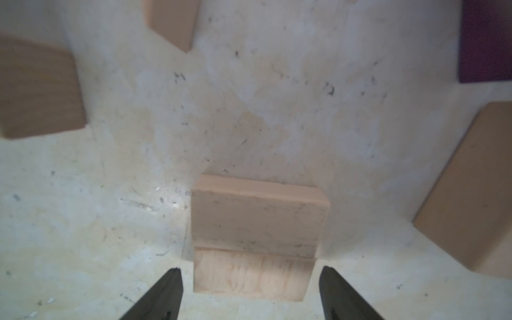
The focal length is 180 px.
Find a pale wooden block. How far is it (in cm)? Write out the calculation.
Pixel: (272, 277)
Edges: (194, 269), (309, 280)
Size in the image = √((309 - 194)² + (280 - 269)²) = 116 px
True size ≈ 5.6 cm
Depth = focal length · true size / size in the image = 180 · 5.6 / 116 = 8.7 cm
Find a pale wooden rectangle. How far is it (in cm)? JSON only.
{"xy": [249, 216], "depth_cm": 7.6}
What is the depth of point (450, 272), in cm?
10.5
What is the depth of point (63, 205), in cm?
8.9
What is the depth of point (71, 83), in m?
0.068
